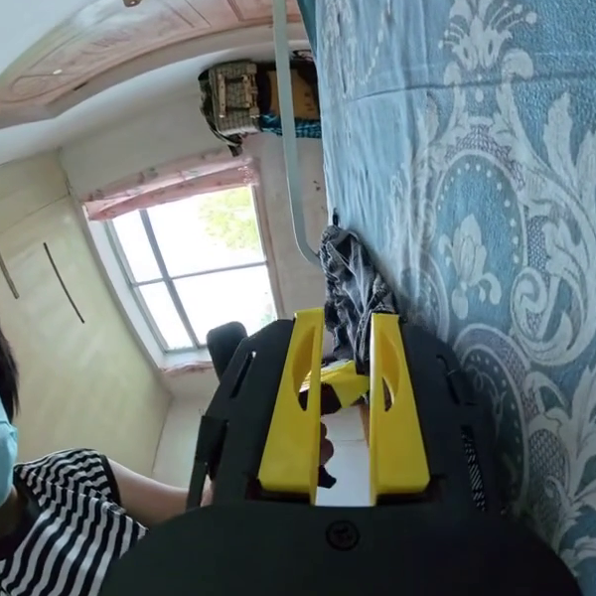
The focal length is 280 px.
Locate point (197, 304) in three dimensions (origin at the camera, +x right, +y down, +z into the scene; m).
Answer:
(-1.217, 0.063, 3.269)

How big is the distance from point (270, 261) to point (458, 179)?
2722mm

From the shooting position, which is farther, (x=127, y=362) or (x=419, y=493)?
(x=127, y=362)

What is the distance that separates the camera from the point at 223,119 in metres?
1.51

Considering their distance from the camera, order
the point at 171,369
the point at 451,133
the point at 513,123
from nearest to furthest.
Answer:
the point at 513,123
the point at 451,133
the point at 171,369

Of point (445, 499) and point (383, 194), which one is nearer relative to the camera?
point (445, 499)

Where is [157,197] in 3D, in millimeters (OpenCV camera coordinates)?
(-1312, -933, 2353)

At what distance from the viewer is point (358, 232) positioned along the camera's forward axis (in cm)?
38.8

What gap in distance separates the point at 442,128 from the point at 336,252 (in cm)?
27.8

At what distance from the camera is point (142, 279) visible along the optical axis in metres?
3.06

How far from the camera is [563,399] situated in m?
0.07

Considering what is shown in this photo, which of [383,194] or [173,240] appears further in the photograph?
[173,240]

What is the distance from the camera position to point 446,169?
13.4 centimetres

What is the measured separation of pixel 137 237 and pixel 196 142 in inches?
49.40

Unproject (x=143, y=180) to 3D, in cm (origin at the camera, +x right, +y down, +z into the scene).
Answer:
(-142.0, -107.0, 224.0)

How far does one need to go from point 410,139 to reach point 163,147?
104.29 inches

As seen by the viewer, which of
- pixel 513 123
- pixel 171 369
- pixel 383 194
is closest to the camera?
pixel 513 123

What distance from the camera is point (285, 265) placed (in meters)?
2.83

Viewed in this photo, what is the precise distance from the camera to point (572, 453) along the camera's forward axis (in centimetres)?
5.6

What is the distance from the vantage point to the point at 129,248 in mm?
2838

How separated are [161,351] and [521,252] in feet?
13.14

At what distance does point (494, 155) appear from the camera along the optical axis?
3.63 inches

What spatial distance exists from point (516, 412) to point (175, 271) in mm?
3295
